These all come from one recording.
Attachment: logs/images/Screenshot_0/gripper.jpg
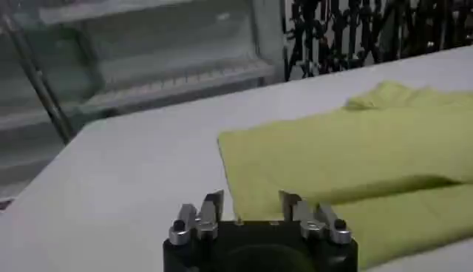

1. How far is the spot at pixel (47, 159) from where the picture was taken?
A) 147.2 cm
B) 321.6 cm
A
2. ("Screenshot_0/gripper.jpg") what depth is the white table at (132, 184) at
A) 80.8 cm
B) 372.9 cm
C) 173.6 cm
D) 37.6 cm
D
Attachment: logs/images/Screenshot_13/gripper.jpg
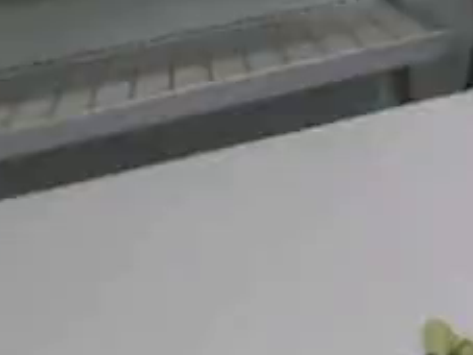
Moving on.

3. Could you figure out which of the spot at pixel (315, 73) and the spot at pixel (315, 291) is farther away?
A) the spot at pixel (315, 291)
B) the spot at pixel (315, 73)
B
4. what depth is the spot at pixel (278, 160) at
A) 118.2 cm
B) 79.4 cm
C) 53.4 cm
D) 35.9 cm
C
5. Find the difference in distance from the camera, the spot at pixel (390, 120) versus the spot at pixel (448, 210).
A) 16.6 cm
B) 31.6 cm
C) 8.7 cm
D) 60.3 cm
A
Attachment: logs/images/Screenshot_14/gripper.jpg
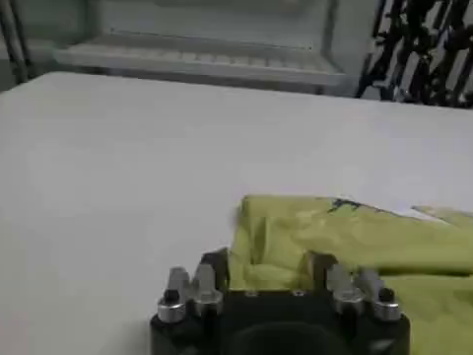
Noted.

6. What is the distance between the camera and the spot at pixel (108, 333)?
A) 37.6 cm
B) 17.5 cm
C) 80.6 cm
B
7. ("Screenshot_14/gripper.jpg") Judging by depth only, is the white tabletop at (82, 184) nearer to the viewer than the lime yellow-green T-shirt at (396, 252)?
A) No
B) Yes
A
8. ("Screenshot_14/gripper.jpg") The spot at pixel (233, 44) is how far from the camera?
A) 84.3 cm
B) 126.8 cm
B
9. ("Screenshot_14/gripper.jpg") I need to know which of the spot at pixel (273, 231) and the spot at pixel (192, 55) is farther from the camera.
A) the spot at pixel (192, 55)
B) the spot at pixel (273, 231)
A
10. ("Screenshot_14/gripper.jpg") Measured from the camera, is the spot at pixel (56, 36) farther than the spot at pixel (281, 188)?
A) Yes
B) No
A
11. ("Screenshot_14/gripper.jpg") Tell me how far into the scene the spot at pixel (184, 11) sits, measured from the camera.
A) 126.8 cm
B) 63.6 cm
A
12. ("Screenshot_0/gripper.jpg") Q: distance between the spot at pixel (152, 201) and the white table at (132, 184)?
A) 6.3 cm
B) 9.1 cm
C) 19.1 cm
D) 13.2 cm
A
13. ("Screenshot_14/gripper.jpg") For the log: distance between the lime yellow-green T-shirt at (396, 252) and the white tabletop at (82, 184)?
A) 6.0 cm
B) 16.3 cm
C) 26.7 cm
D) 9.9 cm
C
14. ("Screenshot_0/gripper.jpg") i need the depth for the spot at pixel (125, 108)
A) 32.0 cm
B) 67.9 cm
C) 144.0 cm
C
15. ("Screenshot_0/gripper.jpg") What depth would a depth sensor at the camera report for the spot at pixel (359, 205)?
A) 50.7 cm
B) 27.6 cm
B
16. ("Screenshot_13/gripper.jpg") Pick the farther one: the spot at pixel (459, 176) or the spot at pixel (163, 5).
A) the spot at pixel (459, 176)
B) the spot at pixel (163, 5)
B
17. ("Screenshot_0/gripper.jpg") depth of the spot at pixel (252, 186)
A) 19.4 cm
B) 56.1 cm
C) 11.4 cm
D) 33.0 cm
D
